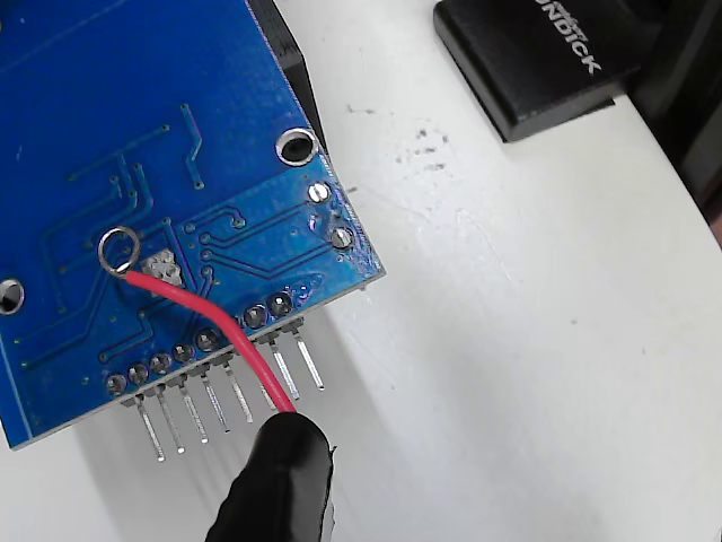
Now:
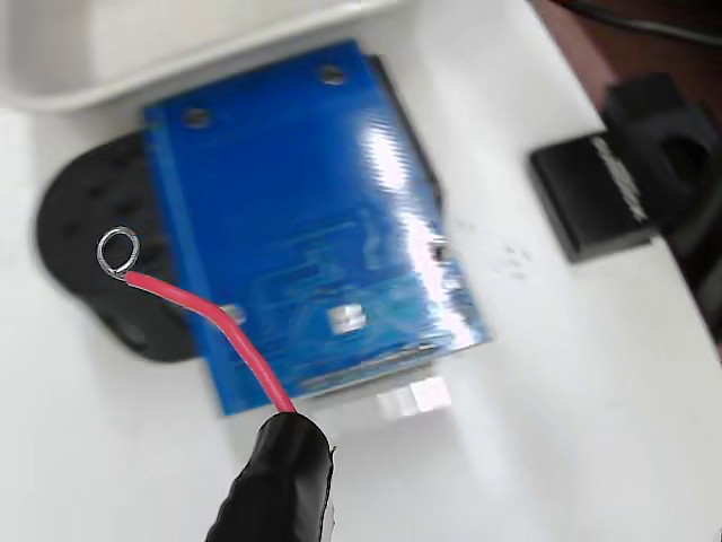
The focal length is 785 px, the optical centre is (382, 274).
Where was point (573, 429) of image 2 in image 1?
[538, 368]
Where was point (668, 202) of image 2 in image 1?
[628, 50]
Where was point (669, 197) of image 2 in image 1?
[629, 43]
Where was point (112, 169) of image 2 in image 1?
out of view
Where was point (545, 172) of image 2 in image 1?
[457, 25]
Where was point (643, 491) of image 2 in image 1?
[644, 442]
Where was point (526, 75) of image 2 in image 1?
out of view
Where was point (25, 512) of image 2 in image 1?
out of view
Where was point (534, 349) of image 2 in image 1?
[470, 263]
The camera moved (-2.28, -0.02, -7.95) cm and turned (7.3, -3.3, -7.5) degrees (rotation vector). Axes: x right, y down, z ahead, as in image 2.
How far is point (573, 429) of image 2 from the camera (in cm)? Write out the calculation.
Same point in image 1: (538, 368)
Lens distortion: too large to triangulate
Estimated depth ≈ 28.4 cm
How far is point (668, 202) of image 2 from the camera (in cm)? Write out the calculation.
Same point in image 1: (628, 50)
Lens distortion: too large to triangulate
Estimated depth ≈ 30.0 cm
